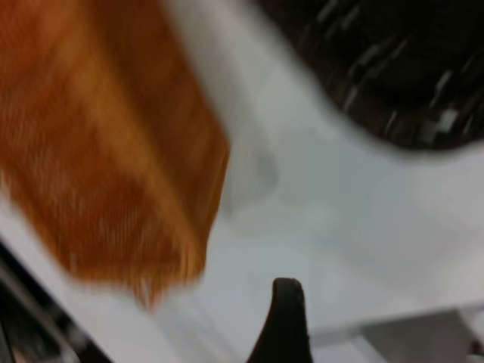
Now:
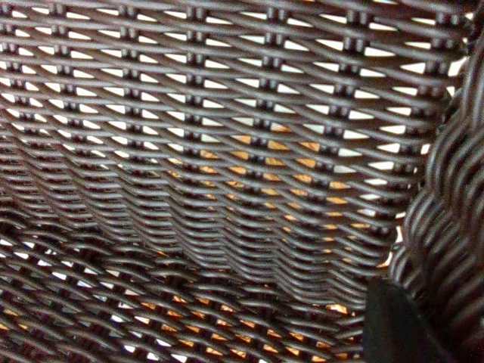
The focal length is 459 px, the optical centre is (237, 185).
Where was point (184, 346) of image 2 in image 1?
out of view
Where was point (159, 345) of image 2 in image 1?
out of view
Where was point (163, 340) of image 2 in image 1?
out of view
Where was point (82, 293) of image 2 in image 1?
out of view
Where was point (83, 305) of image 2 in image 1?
out of view
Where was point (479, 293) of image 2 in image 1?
on the gripper
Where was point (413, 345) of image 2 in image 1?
on the gripper
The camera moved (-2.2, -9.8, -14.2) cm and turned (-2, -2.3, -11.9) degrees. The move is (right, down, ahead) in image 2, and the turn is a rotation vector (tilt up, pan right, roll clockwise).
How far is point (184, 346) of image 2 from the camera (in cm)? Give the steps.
In image 1: out of view, so can't triangulate
Depth by eye ≈ 17.9 cm
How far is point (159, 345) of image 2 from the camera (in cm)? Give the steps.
In image 1: out of view, so can't triangulate
Depth by eye ≈ 18.1 cm
